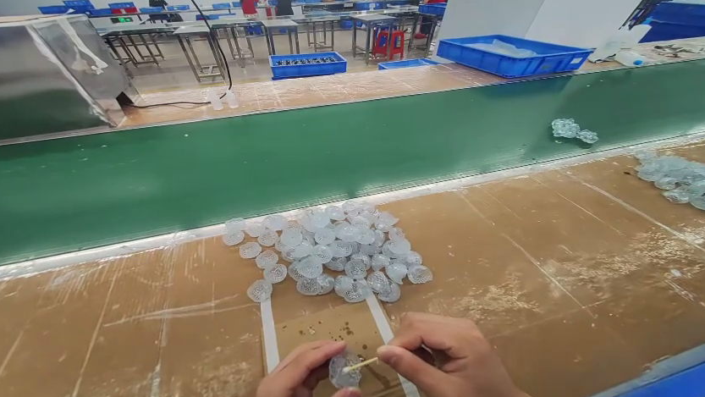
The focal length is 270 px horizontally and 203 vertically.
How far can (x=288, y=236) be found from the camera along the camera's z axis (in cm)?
47.7

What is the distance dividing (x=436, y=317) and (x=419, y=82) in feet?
3.984

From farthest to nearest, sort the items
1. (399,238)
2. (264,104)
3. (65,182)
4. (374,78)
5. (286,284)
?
1. (374,78)
2. (264,104)
3. (65,182)
4. (399,238)
5. (286,284)

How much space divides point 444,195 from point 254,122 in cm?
72.7

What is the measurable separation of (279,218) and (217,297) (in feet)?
0.596

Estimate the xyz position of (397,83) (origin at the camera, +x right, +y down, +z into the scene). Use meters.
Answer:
(0.202, -0.673, 1.113)

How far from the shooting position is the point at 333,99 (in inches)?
38.99

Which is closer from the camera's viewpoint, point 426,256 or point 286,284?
point 286,284

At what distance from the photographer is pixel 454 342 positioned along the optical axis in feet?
0.813

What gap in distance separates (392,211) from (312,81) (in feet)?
3.214

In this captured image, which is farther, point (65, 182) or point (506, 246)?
point (65, 182)

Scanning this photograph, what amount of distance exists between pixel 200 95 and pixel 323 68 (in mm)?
1210

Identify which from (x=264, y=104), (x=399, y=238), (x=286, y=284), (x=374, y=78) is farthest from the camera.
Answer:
(x=374, y=78)

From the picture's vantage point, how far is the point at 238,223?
0.510 m

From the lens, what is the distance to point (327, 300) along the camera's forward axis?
432mm

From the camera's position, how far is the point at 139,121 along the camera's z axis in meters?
0.873

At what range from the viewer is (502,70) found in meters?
1.218

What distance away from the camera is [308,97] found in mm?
998

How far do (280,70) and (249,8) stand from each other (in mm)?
5107

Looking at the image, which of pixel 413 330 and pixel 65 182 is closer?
pixel 413 330

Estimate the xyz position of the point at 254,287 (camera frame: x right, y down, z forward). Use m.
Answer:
(-0.150, 0.177, 0.425)

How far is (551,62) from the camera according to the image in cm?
120.1

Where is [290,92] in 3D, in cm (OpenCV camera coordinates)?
(-26.2, -59.7, 102.9)
